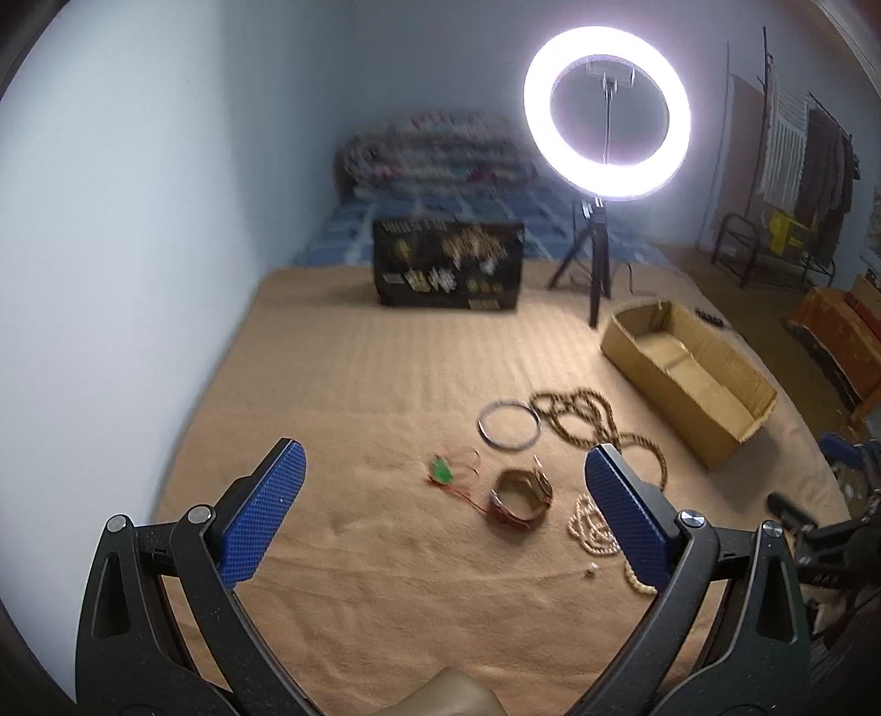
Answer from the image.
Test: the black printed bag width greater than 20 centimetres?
no

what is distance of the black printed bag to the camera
Roughly 51.1 centimetres from the viewpoint.

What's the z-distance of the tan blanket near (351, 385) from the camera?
About 41.3 centimetres from the camera.

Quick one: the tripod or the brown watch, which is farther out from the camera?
The tripod sits farther back.

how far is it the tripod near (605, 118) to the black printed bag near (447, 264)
About 33.5 centimetres apart.

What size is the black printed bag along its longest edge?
About 23.3 centimetres, I think.

